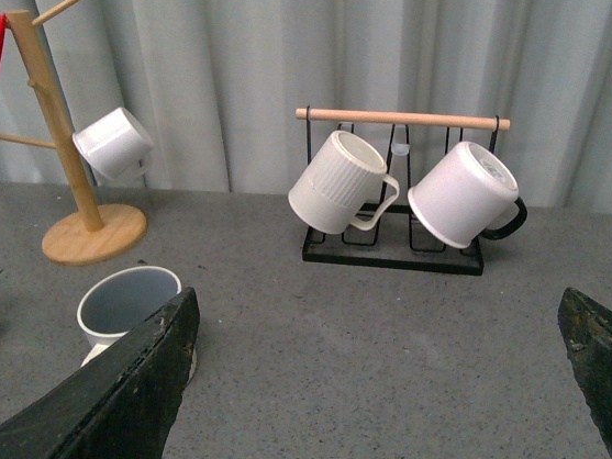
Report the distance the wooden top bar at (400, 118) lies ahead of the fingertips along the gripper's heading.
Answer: 41.9 cm.
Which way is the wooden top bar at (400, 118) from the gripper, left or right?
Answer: Right.
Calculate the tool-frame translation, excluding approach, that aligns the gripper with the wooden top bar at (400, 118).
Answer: Right: 6.8 cm and down: 10.4 cm.
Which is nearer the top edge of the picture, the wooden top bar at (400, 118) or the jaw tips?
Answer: The wooden top bar at (400, 118).
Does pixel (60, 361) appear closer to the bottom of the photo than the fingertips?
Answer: Yes.
